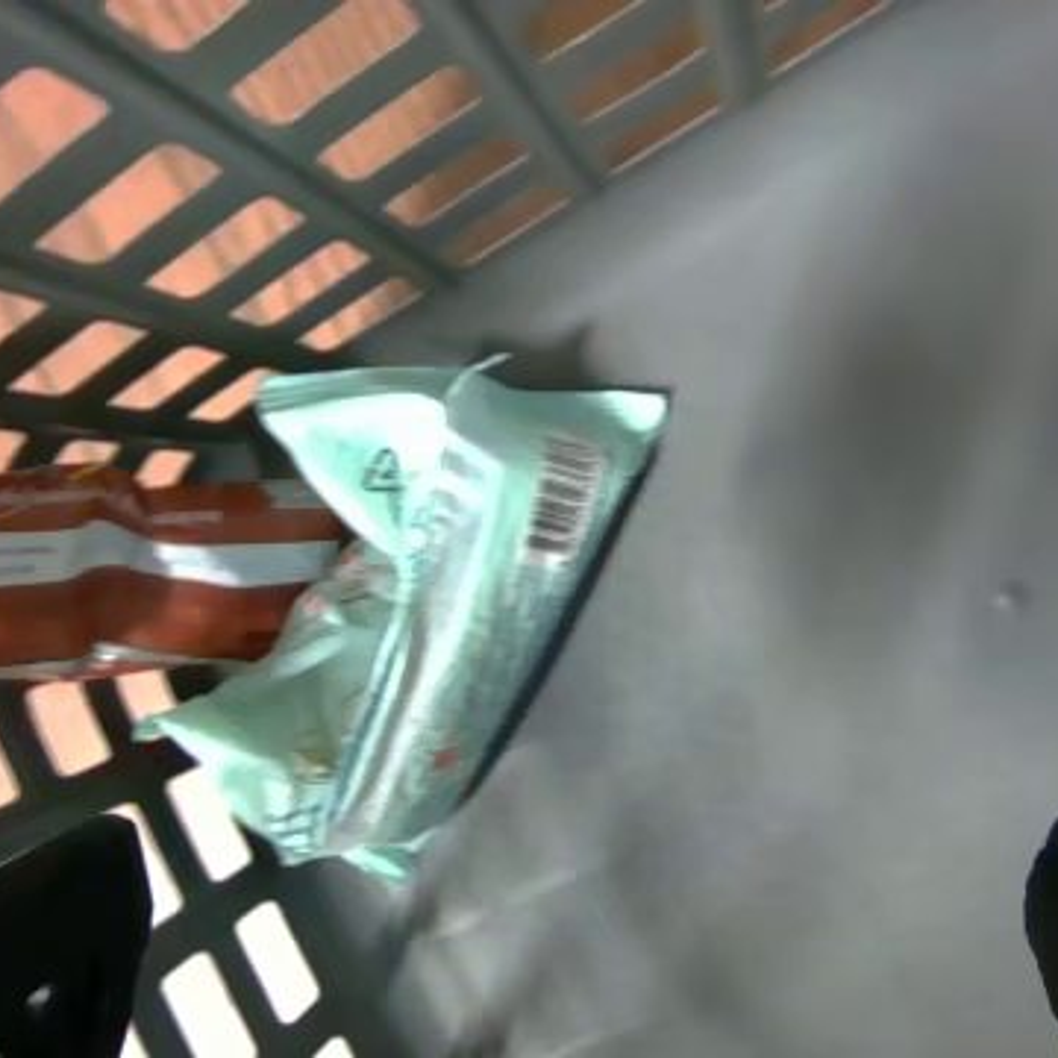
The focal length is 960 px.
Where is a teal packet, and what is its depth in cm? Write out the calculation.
Location: (474, 471)
Edges: (250, 828), (482, 372)
Span in pixels = √((482 − 250)² + (828 − 372)²) = 512 px
Actual span ≈ 10.1 cm
Depth = focal length × actual span ÷ span in pixels = 960 × 10.1 ÷ 512 = 18.9 cm
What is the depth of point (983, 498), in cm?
20.0
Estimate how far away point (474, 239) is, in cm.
19.6
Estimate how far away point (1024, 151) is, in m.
0.193
